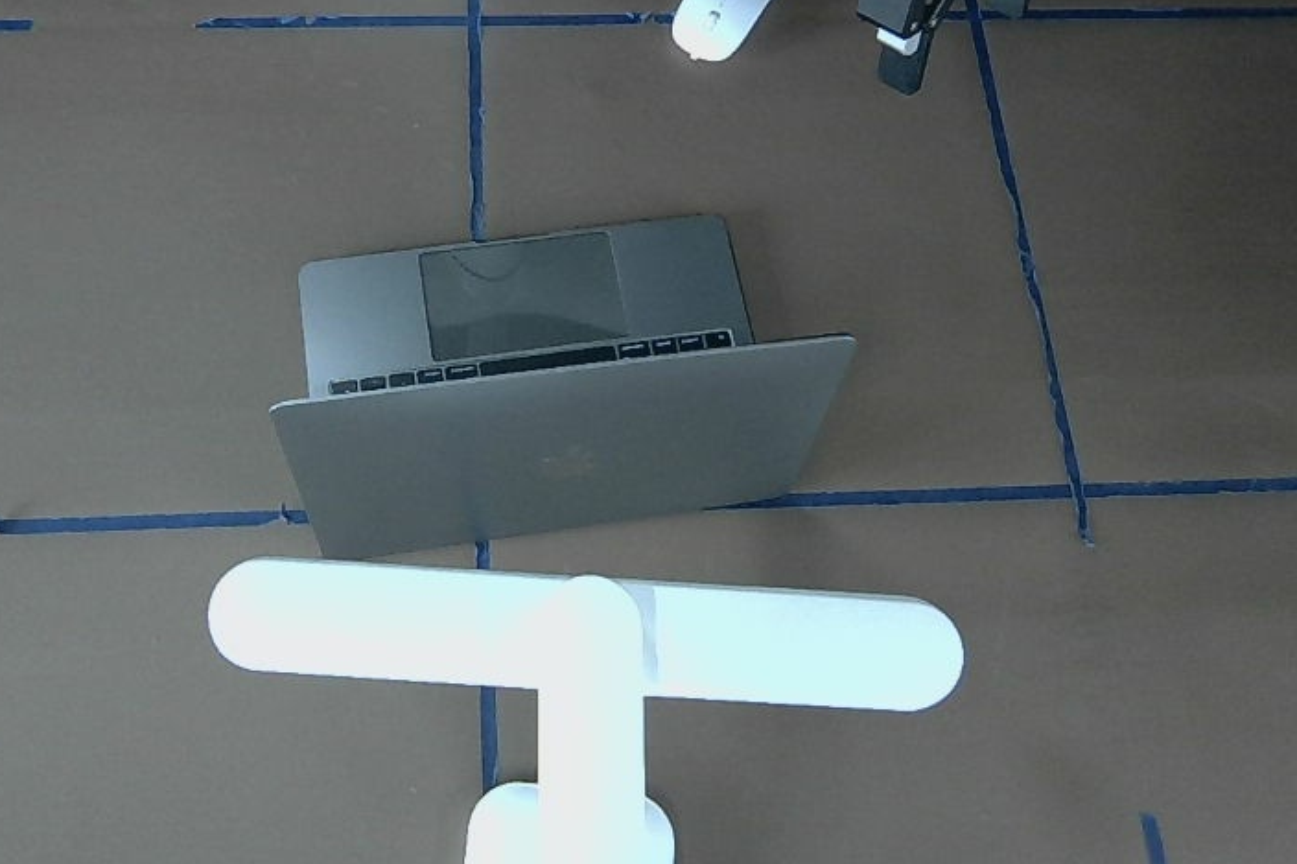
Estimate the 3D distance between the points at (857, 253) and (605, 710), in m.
0.56
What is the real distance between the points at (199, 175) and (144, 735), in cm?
39.5
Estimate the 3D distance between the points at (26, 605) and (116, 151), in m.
0.34
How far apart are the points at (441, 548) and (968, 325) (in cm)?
40.7
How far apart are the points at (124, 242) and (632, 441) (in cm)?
42.1
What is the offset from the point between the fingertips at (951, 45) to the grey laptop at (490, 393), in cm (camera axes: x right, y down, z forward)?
-23.2, 17.5, 1.5
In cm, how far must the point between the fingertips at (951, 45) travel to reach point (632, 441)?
26.9
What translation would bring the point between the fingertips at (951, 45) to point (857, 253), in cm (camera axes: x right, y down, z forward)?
1.9, 8.0, 29.0
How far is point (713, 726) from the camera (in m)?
0.78
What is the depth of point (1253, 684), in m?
0.81
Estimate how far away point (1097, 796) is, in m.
0.78
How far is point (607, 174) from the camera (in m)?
0.95
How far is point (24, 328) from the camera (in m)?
0.88
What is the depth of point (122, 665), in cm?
78.5
